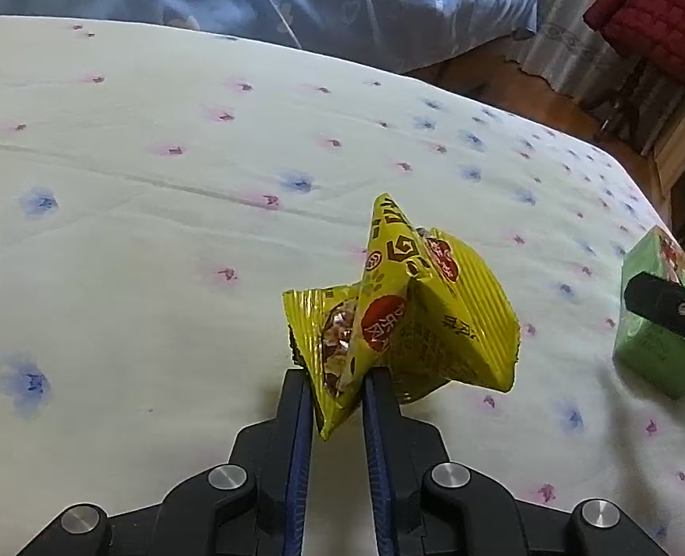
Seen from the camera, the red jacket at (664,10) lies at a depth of 1.540 meters.
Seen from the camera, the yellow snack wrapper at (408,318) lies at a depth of 0.121 meters.
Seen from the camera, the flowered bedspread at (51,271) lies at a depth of 0.149 meters.
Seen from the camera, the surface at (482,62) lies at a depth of 1.420 meters.
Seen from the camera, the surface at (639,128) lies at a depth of 2.084 meters.
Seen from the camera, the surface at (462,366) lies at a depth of 0.121 meters.
